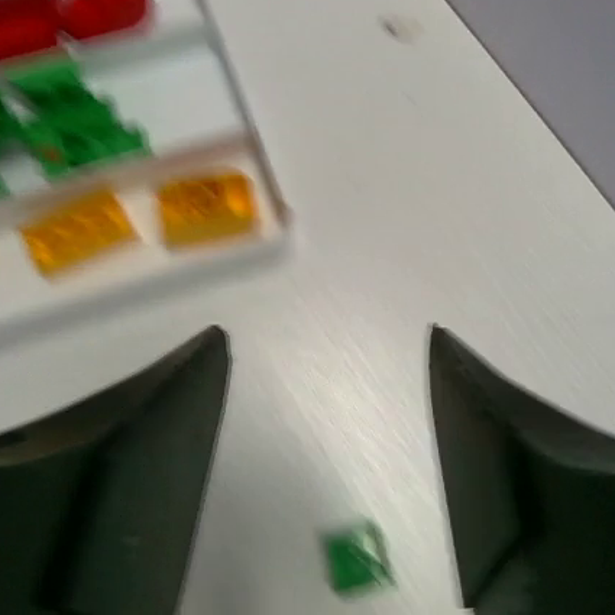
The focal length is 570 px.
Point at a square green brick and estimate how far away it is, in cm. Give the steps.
Location: (356, 553)
Edges: (328, 566), (385, 551)
Apparent size = sqrt((385 - 328)**2 + (566 - 551)**2) = 59 px
Real size ~ 3.4 cm
Depth = focal length * real size / apparent size = 570 * 3.4 / 59 = 32.8 cm
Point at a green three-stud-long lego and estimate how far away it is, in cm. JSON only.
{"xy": [77, 130], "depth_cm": 38.4}
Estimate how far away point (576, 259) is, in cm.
40.4
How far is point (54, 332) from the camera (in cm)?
36.1
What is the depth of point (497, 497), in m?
0.079
